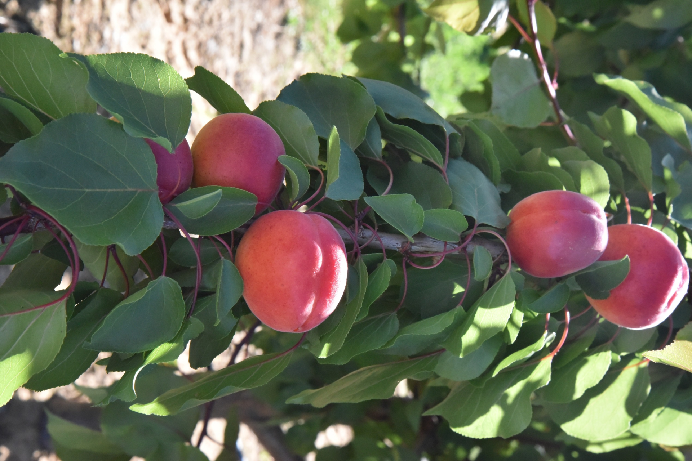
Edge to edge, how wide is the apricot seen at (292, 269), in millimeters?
54 millimeters.
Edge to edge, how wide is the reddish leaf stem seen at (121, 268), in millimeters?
2 millimeters.
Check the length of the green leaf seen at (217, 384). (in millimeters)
78 millimeters.
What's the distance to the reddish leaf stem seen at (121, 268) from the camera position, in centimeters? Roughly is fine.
30 centimeters.
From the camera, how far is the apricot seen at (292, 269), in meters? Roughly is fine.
0.30 meters.
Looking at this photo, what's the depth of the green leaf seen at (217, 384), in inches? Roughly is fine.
13 inches.
